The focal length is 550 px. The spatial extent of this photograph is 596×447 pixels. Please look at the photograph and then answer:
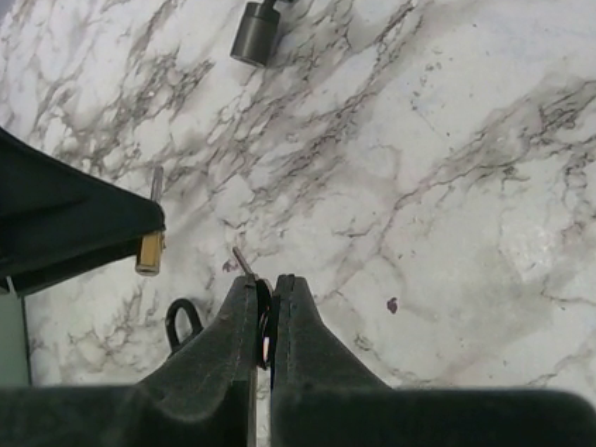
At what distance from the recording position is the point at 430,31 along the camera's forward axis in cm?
32.9

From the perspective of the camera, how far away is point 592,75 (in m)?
0.269

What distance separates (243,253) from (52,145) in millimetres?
357

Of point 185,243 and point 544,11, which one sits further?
point 185,243

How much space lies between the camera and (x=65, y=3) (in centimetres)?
65.5

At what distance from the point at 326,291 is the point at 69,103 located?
423mm

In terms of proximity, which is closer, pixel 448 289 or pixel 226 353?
pixel 226 353

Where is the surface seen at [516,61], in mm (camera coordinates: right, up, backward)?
(117, 87, -294)

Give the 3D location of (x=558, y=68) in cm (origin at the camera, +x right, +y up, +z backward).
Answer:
(13.3, 7.9, -27.9)

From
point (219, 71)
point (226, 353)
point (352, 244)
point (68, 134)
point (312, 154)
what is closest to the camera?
point (226, 353)

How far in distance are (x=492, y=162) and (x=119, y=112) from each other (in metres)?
0.394

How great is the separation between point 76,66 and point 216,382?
62.9 centimetres

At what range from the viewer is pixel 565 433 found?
0.032 m

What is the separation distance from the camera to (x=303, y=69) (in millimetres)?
394

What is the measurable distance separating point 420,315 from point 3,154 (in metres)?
0.234

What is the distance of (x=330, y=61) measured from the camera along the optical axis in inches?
14.91

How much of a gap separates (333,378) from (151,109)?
0.479 meters

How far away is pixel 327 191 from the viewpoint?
374 mm

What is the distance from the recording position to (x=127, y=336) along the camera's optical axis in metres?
0.524

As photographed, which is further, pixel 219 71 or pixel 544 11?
pixel 219 71

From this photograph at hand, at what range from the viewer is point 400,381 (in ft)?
1.079

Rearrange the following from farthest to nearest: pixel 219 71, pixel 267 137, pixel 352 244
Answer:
pixel 219 71
pixel 267 137
pixel 352 244

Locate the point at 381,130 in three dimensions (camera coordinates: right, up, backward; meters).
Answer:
(0.053, 0.059, -0.349)
